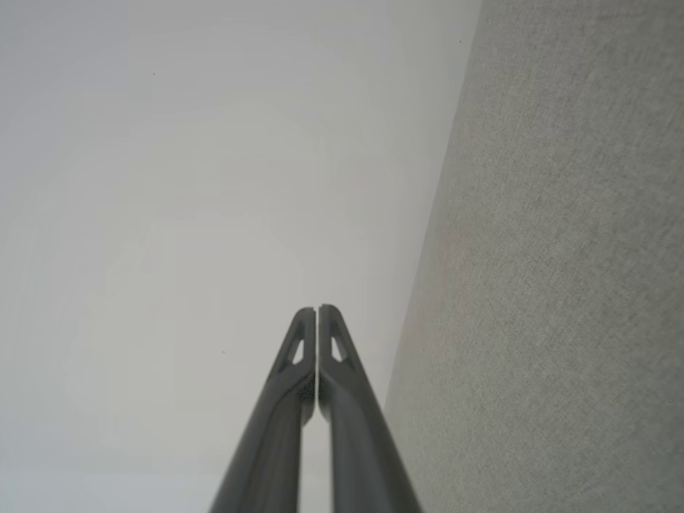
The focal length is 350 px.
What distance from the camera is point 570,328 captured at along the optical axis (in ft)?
0.602

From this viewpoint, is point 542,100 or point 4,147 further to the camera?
point 4,147

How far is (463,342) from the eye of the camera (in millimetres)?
294

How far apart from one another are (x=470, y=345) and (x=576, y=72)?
0.191 metres

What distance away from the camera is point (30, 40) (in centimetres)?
37.6

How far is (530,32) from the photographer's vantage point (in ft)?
0.750

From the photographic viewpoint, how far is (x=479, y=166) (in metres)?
0.289

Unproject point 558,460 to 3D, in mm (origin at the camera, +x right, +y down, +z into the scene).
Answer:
(112, 106, 188)

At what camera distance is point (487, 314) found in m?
0.260

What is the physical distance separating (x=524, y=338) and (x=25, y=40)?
1.961ft

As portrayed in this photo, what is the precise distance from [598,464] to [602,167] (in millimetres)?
136

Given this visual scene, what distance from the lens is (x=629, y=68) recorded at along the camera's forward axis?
154 mm

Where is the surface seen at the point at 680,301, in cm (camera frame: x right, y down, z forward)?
(12.2, 1.6, 13.3)

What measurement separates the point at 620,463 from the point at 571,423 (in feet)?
0.089

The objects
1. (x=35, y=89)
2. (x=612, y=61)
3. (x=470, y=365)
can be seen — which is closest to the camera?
(x=612, y=61)

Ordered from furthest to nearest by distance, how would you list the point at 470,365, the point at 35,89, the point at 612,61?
the point at 35,89, the point at 470,365, the point at 612,61

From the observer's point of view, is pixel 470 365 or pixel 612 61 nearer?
pixel 612 61

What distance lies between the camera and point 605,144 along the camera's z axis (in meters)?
0.166

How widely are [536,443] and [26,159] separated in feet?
2.033

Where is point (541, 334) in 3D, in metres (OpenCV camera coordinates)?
(0.110, 0.043, 0.204)

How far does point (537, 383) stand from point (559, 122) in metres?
0.144

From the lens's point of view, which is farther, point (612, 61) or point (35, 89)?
point (35, 89)

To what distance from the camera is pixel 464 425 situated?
286 mm
